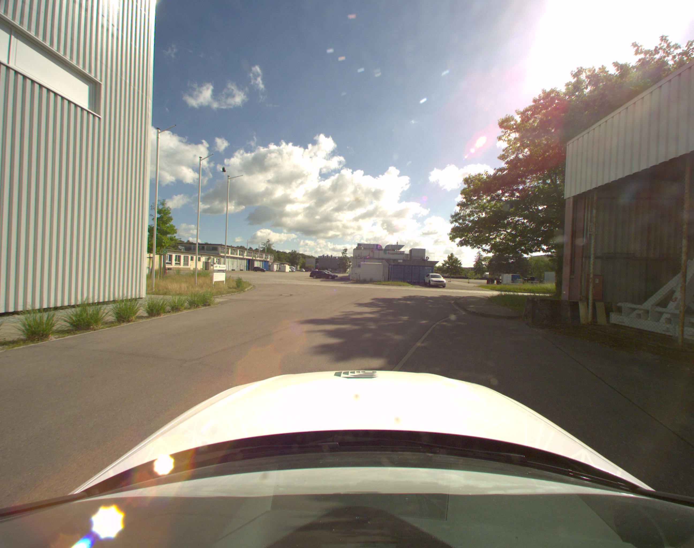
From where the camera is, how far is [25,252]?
6.18 metres

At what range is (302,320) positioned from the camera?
293 inches

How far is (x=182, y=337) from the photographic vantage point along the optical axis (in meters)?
5.29

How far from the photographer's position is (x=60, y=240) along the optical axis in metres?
6.88

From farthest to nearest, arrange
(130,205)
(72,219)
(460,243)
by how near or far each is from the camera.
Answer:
(460,243)
(130,205)
(72,219)

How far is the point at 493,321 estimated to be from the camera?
8.14 m

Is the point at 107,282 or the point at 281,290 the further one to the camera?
the point at 281,290

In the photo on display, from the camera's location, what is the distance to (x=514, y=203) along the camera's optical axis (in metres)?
13.8

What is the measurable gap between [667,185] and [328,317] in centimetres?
1115

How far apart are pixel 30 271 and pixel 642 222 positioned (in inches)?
668

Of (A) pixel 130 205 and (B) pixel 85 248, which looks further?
(A) pixel 130 205

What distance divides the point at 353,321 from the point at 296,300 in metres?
4.98

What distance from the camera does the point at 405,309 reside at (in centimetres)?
1020

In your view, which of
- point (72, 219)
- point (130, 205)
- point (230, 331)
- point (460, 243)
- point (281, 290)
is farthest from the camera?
point (460, 243)

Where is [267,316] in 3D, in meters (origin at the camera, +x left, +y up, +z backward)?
(2.54, -1.31, -7.80)

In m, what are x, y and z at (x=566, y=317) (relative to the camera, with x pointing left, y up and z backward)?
(-6.33, -1.32, -7.67)

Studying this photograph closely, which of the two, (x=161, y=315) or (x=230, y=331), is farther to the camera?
(x=161, y=315)

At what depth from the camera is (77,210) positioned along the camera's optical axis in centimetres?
723

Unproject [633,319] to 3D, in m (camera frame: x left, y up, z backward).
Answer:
(-7.43, -1.23, -6.86)

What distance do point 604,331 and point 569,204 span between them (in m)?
3.91

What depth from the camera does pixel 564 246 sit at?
822 cm

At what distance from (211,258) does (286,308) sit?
68.2 metres

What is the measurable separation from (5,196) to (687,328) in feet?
50.6
